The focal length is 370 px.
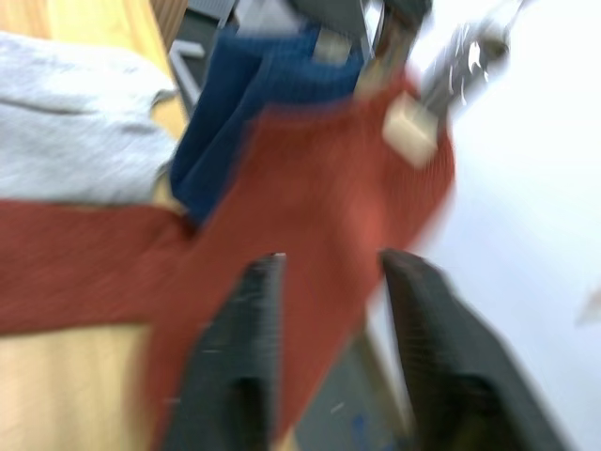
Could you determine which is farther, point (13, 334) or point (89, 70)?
point (89, 70)

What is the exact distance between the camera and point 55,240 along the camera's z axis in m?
0.240

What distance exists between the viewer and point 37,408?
19.6cm

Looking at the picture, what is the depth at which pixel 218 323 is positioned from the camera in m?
0.071

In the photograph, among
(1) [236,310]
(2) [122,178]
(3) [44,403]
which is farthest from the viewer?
(2) [122,178]

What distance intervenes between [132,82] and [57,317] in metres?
0.236

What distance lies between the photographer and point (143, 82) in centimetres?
36.0

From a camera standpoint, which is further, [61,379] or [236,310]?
[61,379]

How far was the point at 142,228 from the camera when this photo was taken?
0.280 m

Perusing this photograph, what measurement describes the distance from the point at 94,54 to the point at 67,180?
15.9cm

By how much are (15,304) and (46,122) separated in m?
0.149

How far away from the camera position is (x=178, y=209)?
30.5 cm

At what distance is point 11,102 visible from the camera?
275 millimetres

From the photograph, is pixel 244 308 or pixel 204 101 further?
pixel 204 101

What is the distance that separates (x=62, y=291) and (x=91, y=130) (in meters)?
0.144

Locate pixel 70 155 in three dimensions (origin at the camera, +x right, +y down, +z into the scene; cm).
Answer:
(-17.9, -5.1, 27.8)

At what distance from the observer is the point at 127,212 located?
279mm

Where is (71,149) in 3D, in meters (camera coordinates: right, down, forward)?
(-0.180, -0.056, 0.281)

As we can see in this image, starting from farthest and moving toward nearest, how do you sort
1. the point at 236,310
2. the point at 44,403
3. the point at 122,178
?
the point at 122,178 → the point at 44,403 → the point at 236,310

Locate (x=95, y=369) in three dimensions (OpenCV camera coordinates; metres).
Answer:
(-0.127, 0.090, 0.220)

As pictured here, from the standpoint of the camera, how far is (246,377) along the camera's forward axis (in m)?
0.061

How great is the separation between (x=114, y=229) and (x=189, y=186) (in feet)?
0.211

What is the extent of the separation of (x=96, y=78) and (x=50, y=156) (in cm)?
10.5
